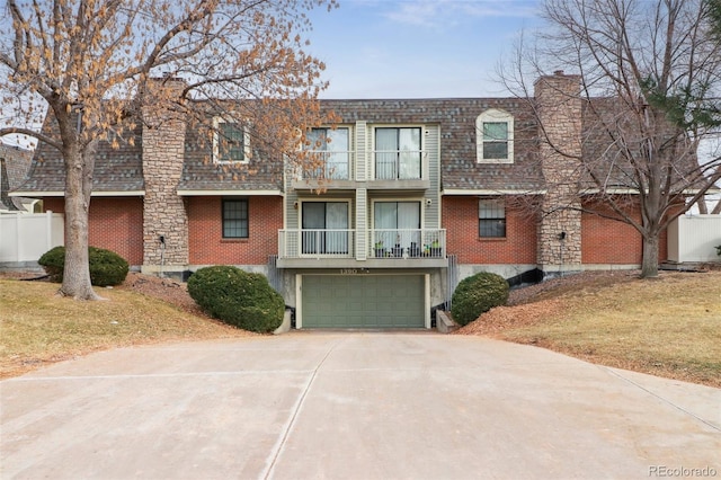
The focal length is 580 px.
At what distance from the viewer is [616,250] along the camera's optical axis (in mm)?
21969

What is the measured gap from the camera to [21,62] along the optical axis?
39.4 ft

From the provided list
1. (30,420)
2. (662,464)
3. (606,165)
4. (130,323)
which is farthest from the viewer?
(606,165)

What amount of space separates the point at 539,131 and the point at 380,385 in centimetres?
1389

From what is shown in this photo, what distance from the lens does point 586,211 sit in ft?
56.4

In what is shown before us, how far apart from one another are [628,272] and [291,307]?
11941mm

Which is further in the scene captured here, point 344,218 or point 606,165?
point 344,218

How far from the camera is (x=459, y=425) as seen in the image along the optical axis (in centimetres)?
550

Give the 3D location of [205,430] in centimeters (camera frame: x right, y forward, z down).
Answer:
(-141, 531, 174)

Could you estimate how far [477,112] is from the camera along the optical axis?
22391mm

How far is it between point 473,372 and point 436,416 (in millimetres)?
2312

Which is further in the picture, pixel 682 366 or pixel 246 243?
pixel 246 243

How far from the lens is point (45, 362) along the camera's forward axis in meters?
8.66

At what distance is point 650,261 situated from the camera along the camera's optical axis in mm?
17234

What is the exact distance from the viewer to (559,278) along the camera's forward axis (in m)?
21.1

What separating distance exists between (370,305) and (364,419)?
16556 mm

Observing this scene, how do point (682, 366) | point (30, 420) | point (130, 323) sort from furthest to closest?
point (130, 323)
point (682, 366)
point (30, 420)

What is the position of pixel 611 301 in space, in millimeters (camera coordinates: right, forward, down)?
(6509, 15148, 1594)

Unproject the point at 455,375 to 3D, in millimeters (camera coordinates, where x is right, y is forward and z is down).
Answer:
(1261, 7727, 1798)

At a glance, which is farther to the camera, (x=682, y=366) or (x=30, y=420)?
(x=682, y=366)

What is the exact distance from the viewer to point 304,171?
1630 cm

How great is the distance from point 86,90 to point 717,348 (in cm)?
1216

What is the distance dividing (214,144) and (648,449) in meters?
16.3
